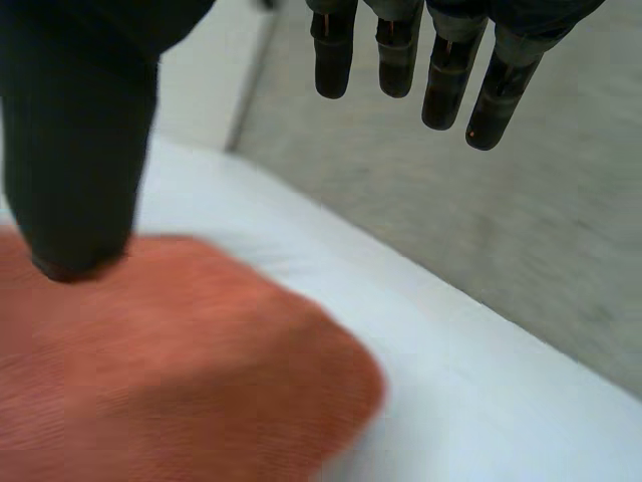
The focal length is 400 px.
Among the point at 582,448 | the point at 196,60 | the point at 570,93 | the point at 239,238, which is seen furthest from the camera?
the point at 196,60

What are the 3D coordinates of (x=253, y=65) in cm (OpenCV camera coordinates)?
(-13.9, -37.1, 85.0)

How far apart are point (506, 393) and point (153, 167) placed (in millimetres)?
508

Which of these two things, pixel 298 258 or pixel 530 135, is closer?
pixel 298 258

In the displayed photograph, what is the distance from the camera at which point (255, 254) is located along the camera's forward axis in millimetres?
427

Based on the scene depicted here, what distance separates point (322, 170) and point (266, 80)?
267 millimetres

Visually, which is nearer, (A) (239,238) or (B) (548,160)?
(A) (239,238)

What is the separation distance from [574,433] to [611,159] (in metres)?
0.352

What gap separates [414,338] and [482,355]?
91mm

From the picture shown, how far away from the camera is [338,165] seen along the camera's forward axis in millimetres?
776

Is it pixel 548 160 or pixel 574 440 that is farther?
pixel 548 160

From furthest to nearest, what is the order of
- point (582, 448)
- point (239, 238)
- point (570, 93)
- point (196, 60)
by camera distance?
point (196, 60) > point (570, 93) > point (239, 238) > point (582, 448)

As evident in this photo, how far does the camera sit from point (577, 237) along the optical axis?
1.752 feet

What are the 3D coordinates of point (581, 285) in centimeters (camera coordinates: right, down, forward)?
(35.9, 6.5, 53.3)

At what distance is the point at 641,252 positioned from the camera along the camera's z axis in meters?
0.493

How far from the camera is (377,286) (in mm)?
488

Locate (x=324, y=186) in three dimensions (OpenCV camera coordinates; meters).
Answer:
(0.014, -0.103, 0.796)

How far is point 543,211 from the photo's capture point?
0.559m

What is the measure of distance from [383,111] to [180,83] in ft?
1.279

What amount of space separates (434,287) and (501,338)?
0.115 metres

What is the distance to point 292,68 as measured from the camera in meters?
0.843

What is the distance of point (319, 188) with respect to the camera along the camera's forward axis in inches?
31.69

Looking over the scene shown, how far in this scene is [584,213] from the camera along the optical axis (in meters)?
0.529
